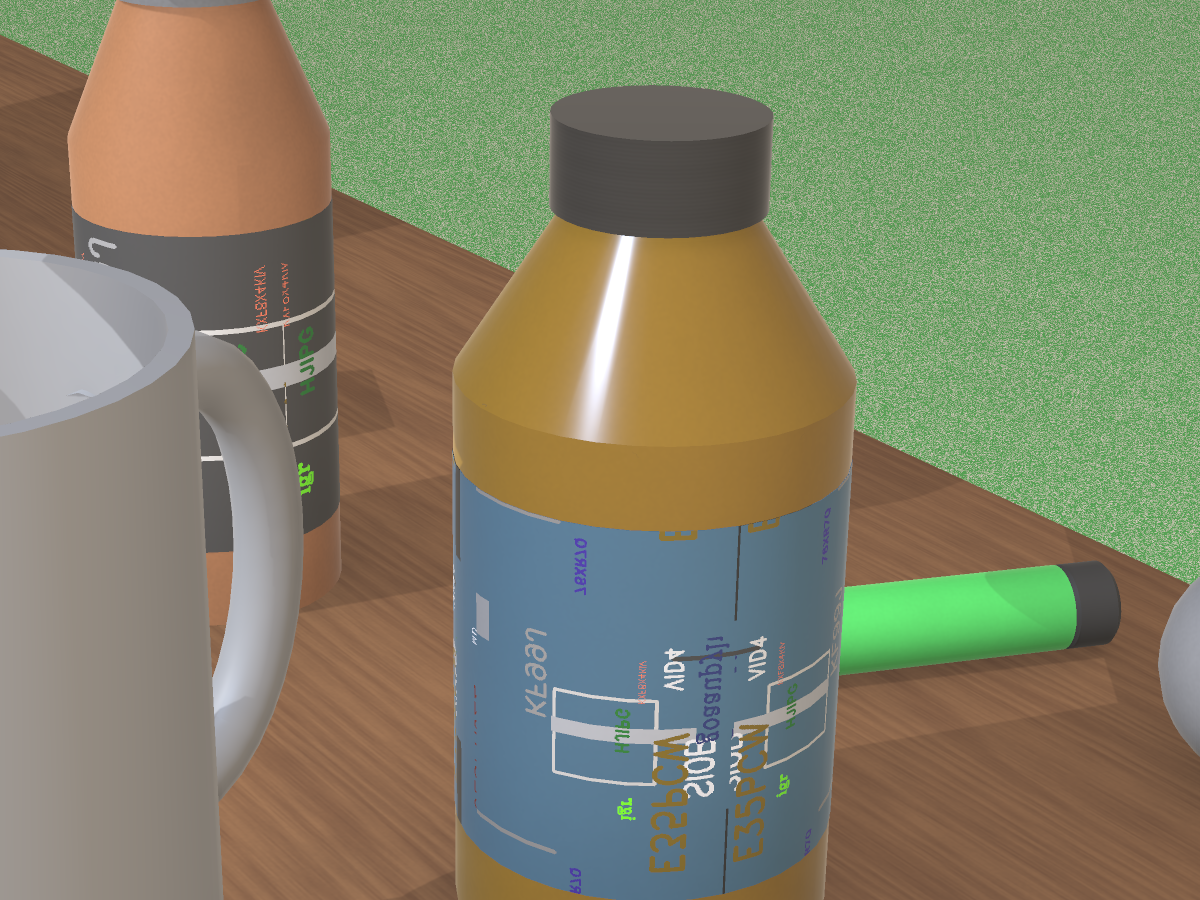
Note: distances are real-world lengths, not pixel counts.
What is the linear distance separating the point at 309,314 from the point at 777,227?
289.5cm

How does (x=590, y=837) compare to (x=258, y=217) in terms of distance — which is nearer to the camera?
(x=590, y=837)

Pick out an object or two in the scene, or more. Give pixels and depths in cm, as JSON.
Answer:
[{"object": "bottle", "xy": [649, 528], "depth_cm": 31.0}]

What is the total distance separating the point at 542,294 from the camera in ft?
1.036

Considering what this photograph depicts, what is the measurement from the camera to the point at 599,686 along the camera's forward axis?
1.049 feet

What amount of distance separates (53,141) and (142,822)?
0.517 meters

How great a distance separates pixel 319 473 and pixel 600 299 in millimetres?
145

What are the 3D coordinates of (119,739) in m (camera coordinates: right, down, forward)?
(-0.054, 0.032, 0.265)

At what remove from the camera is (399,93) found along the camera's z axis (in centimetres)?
396.3

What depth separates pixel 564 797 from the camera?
0.328 m

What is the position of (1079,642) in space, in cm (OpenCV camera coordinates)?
(8.8, 3.5, 43.3)

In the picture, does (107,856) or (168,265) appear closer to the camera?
(107,856)

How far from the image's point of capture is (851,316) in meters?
2.951

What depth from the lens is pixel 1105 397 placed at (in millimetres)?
2706

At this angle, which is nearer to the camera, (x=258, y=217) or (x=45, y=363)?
(x=45, y=363)

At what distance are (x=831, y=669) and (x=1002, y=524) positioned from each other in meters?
0.162

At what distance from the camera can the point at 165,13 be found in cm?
40.8

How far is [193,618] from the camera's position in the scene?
27.6 centimetres
